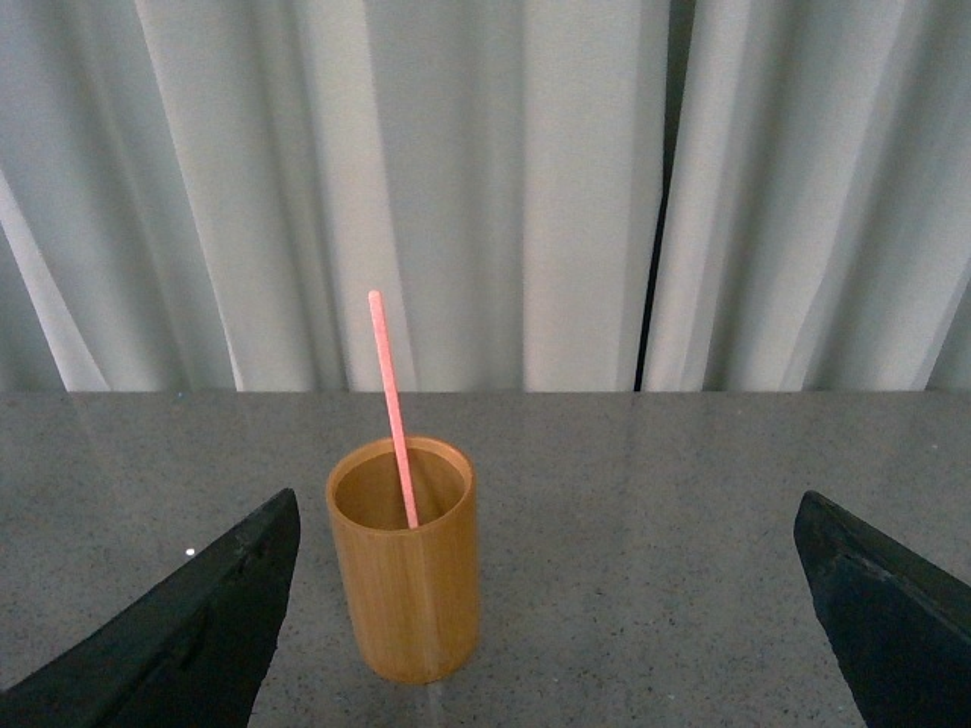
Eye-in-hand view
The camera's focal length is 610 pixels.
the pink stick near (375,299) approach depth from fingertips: 24.8 cm
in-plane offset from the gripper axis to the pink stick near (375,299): Left by 7.3 cm / down by 6.9 cm
